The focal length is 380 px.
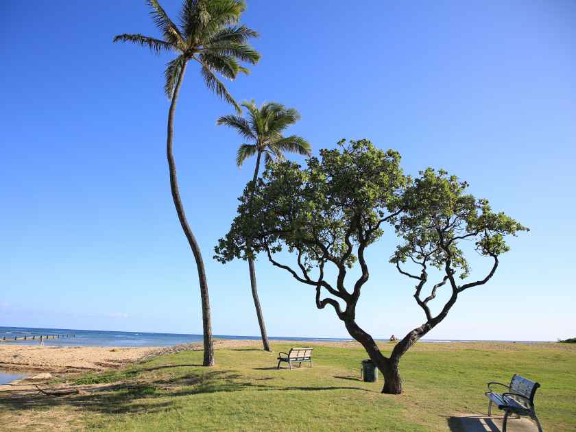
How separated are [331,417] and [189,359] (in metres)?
13.0

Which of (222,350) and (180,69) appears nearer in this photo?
(180,69)

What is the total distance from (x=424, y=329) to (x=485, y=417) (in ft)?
14.6

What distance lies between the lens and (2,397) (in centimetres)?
1227

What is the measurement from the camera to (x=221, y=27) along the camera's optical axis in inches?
769

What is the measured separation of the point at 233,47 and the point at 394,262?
13792 mm

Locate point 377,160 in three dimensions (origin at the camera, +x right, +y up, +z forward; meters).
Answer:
(3.22, 2.01, 13.77)

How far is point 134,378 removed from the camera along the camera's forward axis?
15.9 metres

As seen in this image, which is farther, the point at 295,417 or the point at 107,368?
the point at 107,368

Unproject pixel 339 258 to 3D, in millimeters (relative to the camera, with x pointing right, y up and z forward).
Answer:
(2243, -1827, 16562)

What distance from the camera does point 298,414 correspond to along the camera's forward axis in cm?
927

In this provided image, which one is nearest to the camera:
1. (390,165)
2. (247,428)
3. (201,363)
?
(247,428)

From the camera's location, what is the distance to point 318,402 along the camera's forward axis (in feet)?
34.0

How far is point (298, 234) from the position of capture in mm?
13977

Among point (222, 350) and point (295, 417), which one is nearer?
point (295, 417)

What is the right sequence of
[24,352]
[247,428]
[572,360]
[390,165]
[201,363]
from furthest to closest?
1. [24,352]
2. [572,360]
3. [201,363]
4. [390,165]
5. [247,428]

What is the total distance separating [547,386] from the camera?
594 inches

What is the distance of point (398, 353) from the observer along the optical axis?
13125 millimetres

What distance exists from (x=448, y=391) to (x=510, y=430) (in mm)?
5436

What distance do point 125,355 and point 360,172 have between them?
2807 centimetres

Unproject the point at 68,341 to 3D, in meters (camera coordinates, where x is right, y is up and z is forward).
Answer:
(-38.20, -21.87, 66.44)

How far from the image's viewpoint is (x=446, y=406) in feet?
35.4

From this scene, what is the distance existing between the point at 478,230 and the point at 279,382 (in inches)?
365
